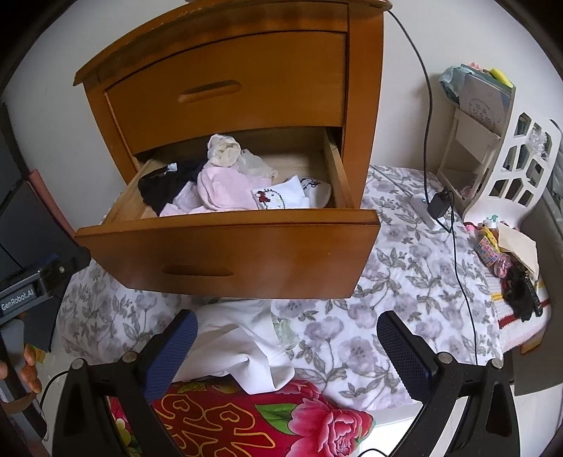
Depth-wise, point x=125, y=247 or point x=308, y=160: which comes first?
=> point x=125, y=247
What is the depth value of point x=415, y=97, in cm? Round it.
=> 48
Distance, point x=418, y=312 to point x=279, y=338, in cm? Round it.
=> 28
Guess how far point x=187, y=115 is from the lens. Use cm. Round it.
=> 26
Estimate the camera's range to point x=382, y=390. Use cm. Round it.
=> 29
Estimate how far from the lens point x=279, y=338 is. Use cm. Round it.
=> 36
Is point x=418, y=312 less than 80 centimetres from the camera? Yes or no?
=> Yes.
